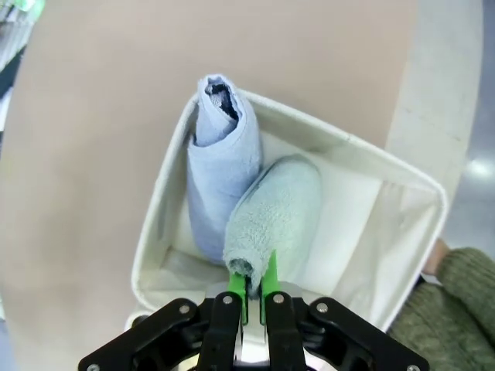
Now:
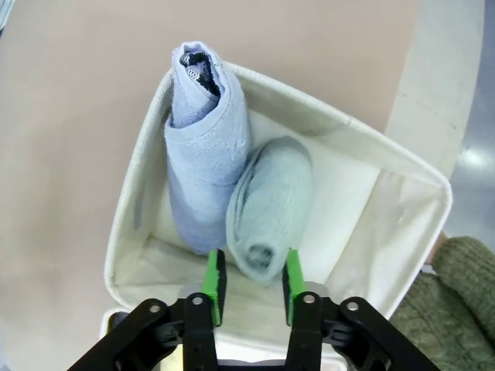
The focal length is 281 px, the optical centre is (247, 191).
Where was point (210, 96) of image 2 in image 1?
[230, 119]
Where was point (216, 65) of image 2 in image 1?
[234, 94]
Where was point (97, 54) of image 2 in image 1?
[117, 79]
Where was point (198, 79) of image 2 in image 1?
[220, 106]
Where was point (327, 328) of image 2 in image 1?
on the gripper
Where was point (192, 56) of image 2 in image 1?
[214, 86]
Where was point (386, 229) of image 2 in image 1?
[388, 236]
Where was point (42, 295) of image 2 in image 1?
[61, 307]
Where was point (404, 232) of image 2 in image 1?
[405, 237]
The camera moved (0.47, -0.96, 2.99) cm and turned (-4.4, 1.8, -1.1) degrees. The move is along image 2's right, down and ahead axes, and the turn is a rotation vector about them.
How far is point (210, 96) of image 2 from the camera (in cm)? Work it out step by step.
Match in image 1: (230, 119)
Lens distortion: too large to triangulate
Depth by eye ≈ 14.1 cm
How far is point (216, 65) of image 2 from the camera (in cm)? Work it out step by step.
Match in image 1: (234, 94)
Lens distortion: too large to triangulate
Depth by eye ≈ 13.5 cm
